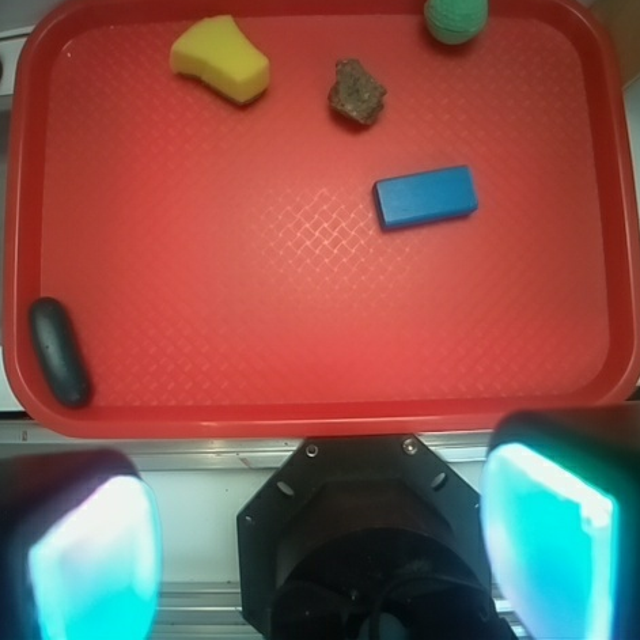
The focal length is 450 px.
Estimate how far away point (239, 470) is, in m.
0.283
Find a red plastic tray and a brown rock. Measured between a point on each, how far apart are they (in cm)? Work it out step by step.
Red plastic tray: pixel (321, 326), depth ~ 28.9 cm
Brown rock: pixel (358, 91), depth ~ 28.1 cm
Difference across the image ~ 15.1 cm
Depth difference = 28.9 - 28.1 = 0.8 cm
Straight-line distance = sqrt(difference across the image**2 + depth difference**2) = sqrt(15.1**2 + 0.8**2) = 15.1 cm
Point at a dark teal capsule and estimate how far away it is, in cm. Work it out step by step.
Pixel: (59, 351)
Edge pixels: (40, 298), (76, 406)
Size in the image = sqrt((76 - 40)**2 + (406 - 298)**2) = 114 px
Actual size ~ 7.1 cm
Depth = focal length * actual size / size in the image = 450 * 7.1 / 114 = 28.0 cm
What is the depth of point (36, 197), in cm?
28.7
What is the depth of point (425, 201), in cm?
28.1
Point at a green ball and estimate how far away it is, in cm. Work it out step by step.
Pixel: (457, 12)
Edge pixels: (424, 16), (488, 16)
Size in the image = 488 - 424 = 64 px
Actual size ~ 4.2 cm
Depth = focal length * actual size / size in the image = 450 * 4.2 / 64 = 29.5 cm
